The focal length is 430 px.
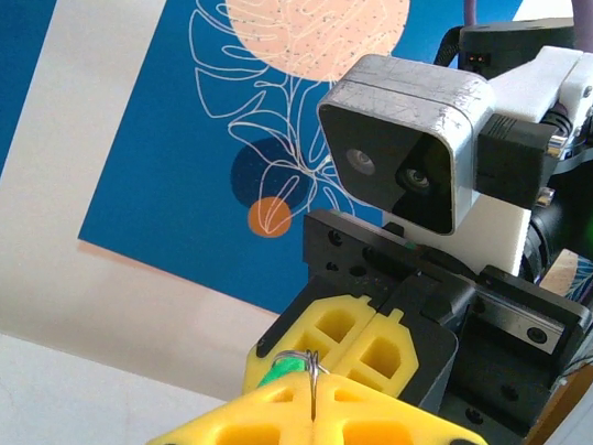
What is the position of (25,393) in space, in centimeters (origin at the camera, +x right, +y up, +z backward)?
(-30.1, -19.0, -47.9)

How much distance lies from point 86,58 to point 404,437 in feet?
1.955

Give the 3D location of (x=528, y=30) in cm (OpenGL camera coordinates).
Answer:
(8.9, 7.4, -16.4)

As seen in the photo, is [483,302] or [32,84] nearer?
[483,302]

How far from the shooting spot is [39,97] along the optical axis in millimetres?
546

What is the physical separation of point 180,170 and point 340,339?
494 mm

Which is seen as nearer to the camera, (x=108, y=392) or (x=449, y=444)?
(x=449, y=444)

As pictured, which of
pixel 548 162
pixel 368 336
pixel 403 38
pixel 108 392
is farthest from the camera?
pixel 403 38

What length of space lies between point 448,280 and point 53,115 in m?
0.568

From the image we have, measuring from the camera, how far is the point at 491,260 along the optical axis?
0.475 ft

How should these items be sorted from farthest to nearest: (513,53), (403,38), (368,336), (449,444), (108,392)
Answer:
(403,38)
(108,392)
(513,53)
(368,336)
(449,444)

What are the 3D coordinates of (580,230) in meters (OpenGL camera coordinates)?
(0.147, -0.004, -0.218)

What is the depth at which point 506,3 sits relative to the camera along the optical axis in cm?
58.0

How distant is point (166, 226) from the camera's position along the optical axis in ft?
1.990

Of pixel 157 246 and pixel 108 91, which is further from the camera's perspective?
pixel 157 246

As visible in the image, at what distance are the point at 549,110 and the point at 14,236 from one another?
25.66 inches

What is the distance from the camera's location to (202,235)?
2.019 ft

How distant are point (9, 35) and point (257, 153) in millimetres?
323

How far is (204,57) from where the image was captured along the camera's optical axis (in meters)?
0.556

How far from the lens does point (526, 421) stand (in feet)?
0.460

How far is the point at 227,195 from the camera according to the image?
0.605 metres

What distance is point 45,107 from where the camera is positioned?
0.550 metres

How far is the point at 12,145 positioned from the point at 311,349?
0.576 m
